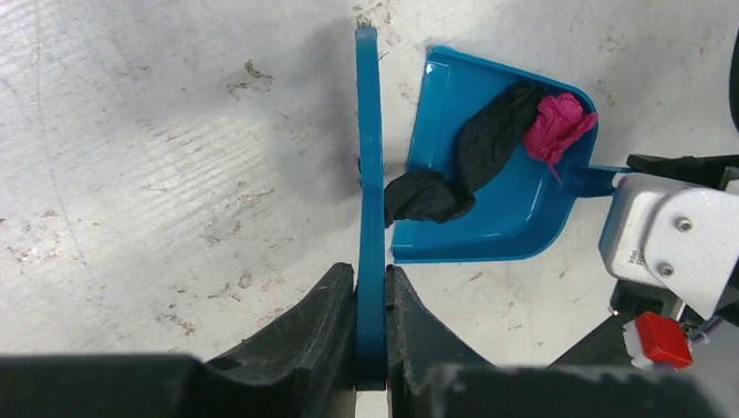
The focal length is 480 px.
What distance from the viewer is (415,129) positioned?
27.2cm

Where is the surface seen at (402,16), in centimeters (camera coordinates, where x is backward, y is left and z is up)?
(-24.5, -1.7, 9.8)

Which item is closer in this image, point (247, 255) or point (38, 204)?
point (38, 204)

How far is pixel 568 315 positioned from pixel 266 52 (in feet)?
1.126

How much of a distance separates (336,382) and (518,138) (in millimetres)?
251

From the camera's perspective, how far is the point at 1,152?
0.627ft

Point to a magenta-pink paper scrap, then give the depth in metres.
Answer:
(559,125), 0.284 metres

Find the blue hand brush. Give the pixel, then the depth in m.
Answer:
(368, 147), 0.151 m

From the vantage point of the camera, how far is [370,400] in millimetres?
43

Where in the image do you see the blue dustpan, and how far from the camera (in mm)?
[495, 225], 327 mm

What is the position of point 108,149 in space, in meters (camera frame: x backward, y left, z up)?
(-0.208, 0.111, 0.025)

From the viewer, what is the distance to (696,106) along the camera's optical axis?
1.280ft

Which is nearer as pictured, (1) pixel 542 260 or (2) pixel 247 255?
(2) pixel 247 255

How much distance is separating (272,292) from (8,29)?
0.165 m

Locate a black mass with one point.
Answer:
[474, 157]

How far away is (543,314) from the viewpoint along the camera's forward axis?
40.2cm

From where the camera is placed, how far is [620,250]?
0.625ft

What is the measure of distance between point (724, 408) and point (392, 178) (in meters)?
0.798

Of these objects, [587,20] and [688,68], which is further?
[688,68]

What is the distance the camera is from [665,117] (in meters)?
0.375

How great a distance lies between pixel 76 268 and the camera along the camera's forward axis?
8.66 inches
